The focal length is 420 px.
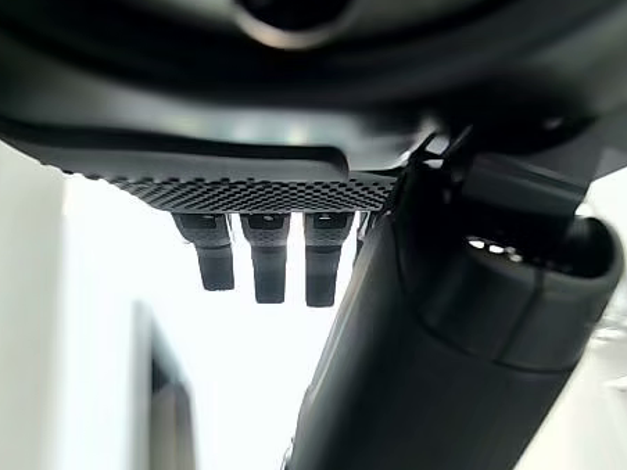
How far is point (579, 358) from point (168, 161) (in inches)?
2.55

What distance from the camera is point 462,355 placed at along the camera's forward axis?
0.188 feet

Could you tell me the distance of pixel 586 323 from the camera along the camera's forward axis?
56 mm

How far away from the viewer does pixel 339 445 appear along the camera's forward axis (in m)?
0.067

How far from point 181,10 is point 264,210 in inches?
2.26

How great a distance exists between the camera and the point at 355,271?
0.073 m

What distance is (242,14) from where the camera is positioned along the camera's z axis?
4.7 centimetres

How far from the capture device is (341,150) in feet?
0.194

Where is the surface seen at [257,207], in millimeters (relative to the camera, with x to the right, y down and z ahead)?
(-13, -6, 99)

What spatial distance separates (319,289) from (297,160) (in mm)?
136

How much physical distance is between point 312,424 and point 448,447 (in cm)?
2.4

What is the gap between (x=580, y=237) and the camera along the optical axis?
0.202 ft

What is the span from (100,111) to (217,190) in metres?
0.032

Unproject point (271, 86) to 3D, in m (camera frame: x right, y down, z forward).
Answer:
(-0.005, -0.017, 0.050)

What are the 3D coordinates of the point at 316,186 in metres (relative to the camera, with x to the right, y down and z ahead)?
(0.001, -0.009, 0.078)

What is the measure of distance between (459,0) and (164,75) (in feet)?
0.105

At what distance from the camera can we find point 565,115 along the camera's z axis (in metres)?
0.054

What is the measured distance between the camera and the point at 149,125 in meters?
0.055
